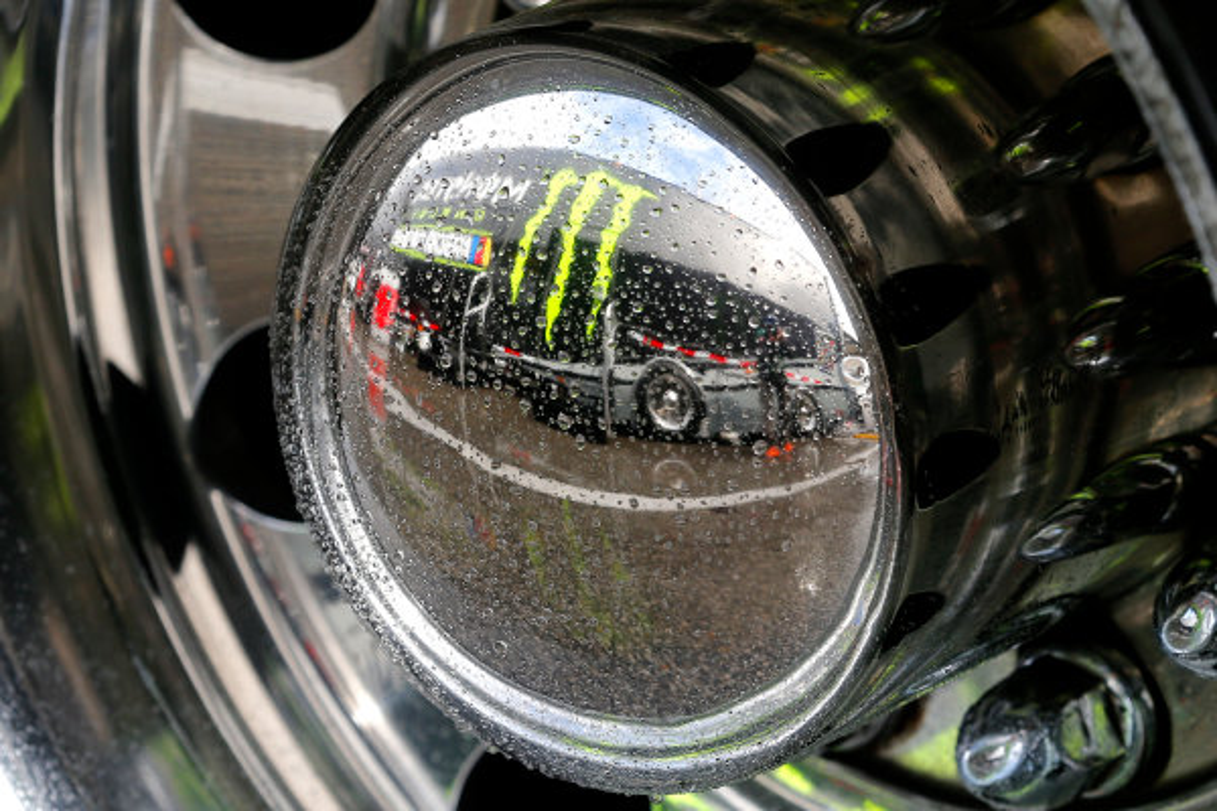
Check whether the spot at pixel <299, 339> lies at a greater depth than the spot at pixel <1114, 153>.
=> Yep
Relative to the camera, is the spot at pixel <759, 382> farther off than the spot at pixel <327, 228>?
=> Nope
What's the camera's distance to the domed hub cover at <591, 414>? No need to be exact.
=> 604 millimetres
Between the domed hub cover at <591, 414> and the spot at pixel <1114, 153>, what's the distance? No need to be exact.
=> 153 millimetres
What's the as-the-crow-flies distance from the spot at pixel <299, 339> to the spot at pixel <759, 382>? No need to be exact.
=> 175 millimetres
